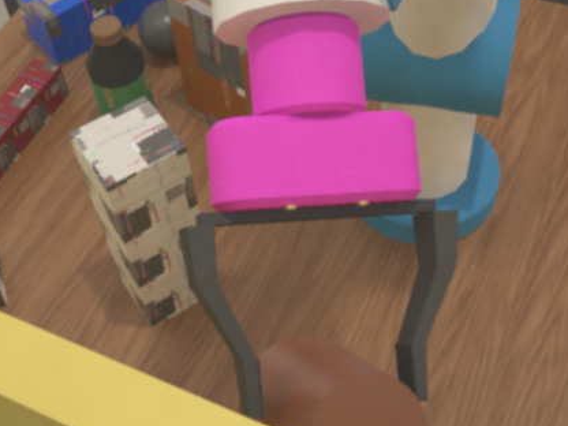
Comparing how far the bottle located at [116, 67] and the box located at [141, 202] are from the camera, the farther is the bottle.
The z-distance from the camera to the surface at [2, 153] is 918 mm.
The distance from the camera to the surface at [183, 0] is 837 mm.
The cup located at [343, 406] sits 367 mm from the camera.
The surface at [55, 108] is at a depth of 984 mm.
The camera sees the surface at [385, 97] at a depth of 736 mm.
